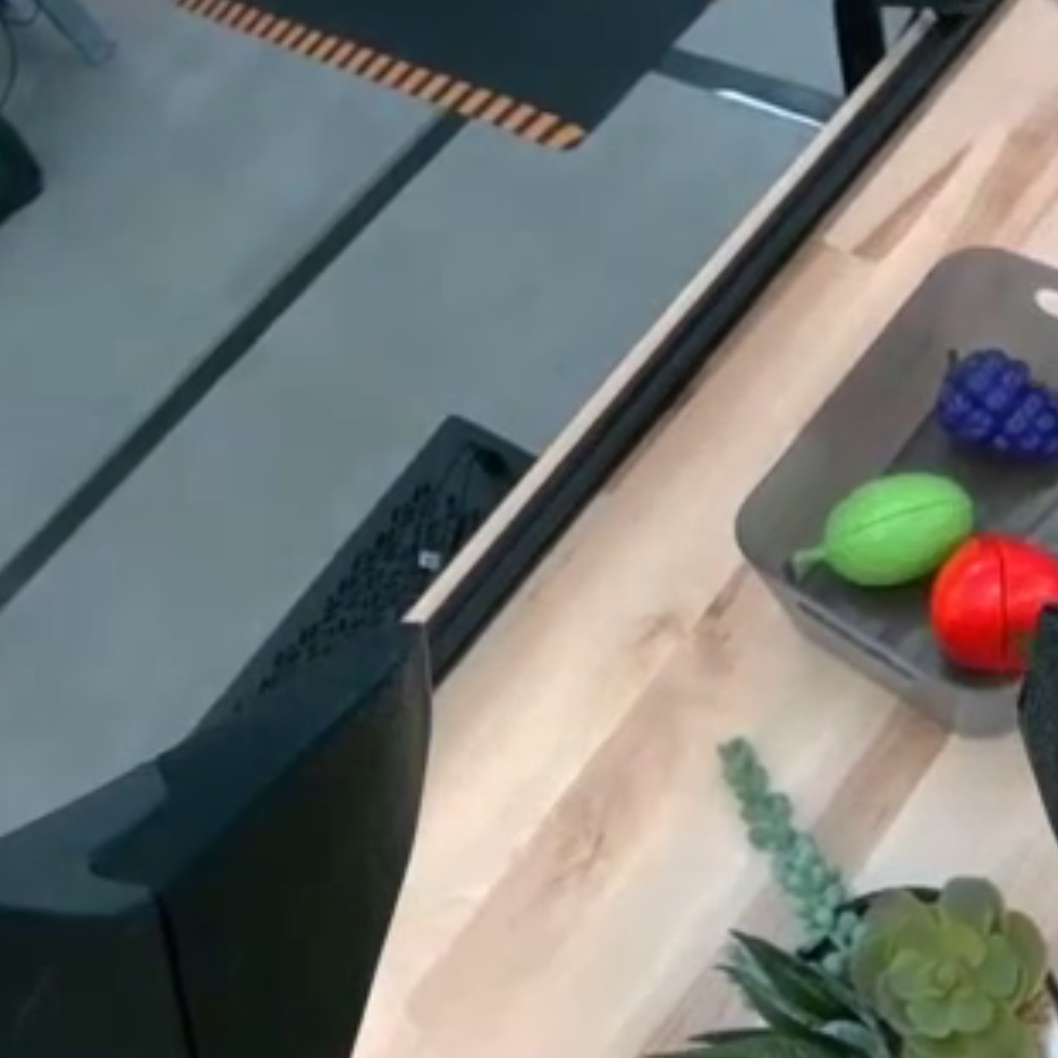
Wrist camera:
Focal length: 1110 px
Question: Which side, right or left, should the arm veer to deliberately nudge the potted plant?
Answer: Right

Question: If you cut the picture in two and binned the half without the potted plant, which half, left or right, did you bin?
Answer: Left

